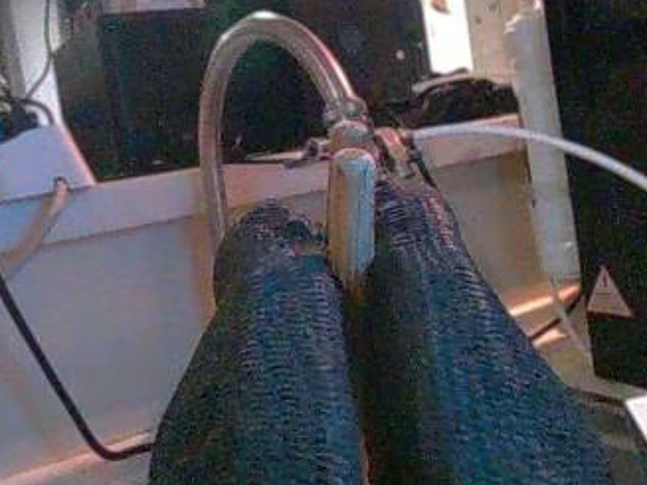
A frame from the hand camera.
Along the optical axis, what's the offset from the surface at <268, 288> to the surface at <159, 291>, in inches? 20.3
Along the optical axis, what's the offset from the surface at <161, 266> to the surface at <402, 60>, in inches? 6.6
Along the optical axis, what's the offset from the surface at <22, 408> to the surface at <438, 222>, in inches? -17.9
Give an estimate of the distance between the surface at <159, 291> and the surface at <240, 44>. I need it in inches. 8.4
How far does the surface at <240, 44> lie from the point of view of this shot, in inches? 18.2
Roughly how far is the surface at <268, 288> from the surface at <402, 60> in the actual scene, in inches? 27.9
